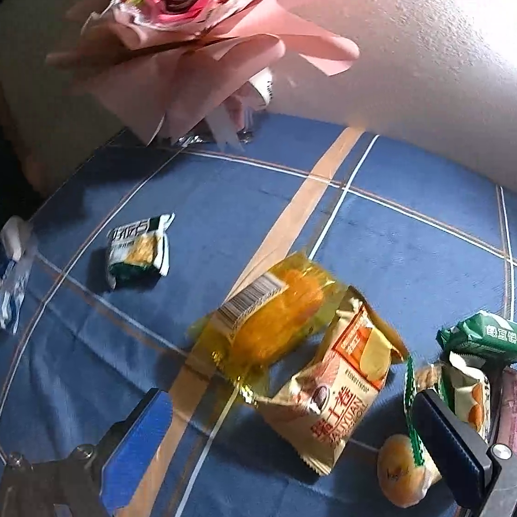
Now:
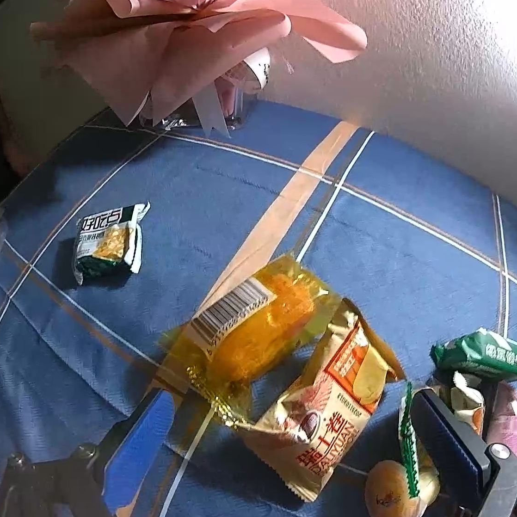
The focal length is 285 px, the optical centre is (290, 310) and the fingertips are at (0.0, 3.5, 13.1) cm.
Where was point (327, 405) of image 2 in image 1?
[335, 379]
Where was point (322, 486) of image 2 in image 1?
[334, 459]
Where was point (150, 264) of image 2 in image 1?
[177, 267]
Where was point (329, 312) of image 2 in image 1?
[337, 300]
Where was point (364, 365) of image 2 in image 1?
[368, 344]
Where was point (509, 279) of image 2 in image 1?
[514, 265]
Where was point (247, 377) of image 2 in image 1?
[264, 358]
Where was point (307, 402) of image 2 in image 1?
[317, 377]
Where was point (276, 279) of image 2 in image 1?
[289, 272]
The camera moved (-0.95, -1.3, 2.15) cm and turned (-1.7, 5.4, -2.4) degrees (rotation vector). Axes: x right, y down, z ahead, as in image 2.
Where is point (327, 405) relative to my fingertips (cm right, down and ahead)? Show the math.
Match in image 1: (335, 379)
Lens distortion: small
Corrected for the turn = (335, 379) rotated by (1.7, -5.4, 2.4) degrees = (305, 371)
Shift in y = 371 - 405 = -34 px
Pixels from centre = 371 - 310 = 61 px
Depth = (focal length * move down - pixels from centre * move ahead) / shift = (285 * (-1.3) - 61 * 2.15) / (-34) = (-370.5 - 131.15) / (-34) = -501.65 / (-34) = 14.8 cm
Right of the camera: about 2.0 cm
Down from the camera: about 5.1 cm
From the fingertips = (right, down, depth) - fingertips = (2.0, 5.1, 14.8) - (0.0, 3.5, 13.1) = (2.0, 1.6, 1.7) cm
Between the fingers? no
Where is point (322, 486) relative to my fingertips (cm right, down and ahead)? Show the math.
Match in image 1: (334, 459)
Lens distortion: too large to triangulate
Estimated depth: about 14.1 cm
Right of the camera: about 1.8 cm
Down from the camera: about 10.1 cm
From the fingertips = (right, down, depth) - fingertips = (1.8, 10.1, 14.1) - (0.0, 3.5, 13.1) = (1.8, 6.6, 1.0) cm
Between the fingers? no
